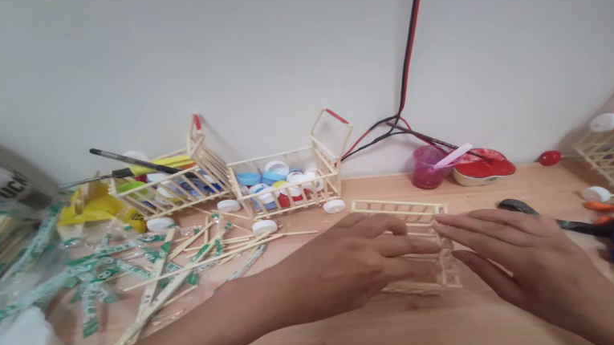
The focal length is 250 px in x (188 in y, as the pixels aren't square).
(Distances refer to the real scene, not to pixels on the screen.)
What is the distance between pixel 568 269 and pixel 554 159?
1.184ft

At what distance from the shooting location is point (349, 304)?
15.3 cm

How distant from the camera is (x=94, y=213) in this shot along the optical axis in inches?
14.66

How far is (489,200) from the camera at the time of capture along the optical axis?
1.175ft

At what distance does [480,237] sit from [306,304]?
158mm

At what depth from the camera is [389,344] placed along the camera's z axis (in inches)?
7.79

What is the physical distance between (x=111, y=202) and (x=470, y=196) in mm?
535

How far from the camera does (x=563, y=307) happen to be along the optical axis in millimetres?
137

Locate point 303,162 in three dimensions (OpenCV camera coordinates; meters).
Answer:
(-0.003, -0.018, 0.416)

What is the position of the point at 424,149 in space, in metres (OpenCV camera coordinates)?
(0.183, -0.047, 0.396)

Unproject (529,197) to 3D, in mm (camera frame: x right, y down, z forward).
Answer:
(345, 48, 352)

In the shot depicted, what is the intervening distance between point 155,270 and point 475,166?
1.691ft

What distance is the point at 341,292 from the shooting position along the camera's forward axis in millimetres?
145

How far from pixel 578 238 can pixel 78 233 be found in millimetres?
667

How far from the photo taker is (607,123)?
320mm

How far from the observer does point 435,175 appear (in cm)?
37.8

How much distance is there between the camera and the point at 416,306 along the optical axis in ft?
0.741
